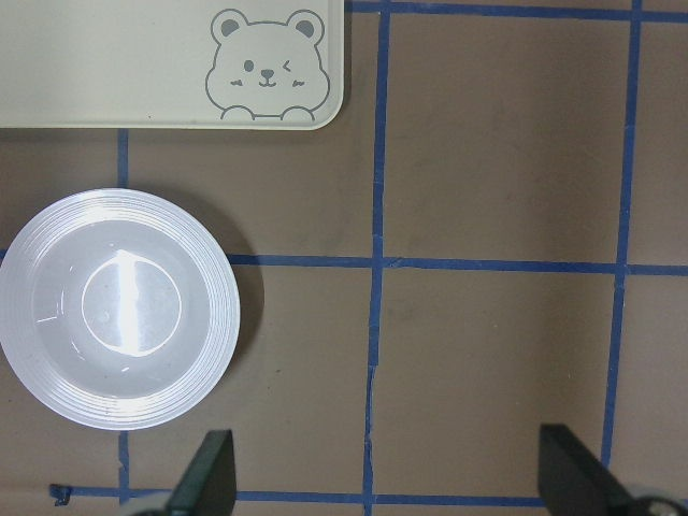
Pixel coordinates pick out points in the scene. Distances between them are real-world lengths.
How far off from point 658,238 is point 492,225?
16.4 cm

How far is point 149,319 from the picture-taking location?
1.599 feet

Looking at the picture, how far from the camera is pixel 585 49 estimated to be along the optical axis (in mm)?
473

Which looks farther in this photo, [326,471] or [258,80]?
[326,471]

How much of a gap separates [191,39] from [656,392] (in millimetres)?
571

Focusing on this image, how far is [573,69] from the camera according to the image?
1.557 feet

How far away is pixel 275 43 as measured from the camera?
18.42 inches

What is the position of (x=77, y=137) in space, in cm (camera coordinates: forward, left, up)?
(47.5, 25.6, 11.5)

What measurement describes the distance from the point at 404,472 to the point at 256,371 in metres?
0.182

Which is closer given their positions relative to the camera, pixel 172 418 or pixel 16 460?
pixel 172 418

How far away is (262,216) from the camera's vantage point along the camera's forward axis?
48.4cm

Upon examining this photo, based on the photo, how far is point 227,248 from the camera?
1.597 ft

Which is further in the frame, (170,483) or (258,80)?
(170,483)

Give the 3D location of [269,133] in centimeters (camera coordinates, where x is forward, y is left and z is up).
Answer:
(47.7, 7.3, 11.8)

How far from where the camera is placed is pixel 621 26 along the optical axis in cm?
47.1

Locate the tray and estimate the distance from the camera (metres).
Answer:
(129, 65), 0.468 metres

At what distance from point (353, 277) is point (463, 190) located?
136 mm

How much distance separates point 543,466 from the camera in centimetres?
14.3
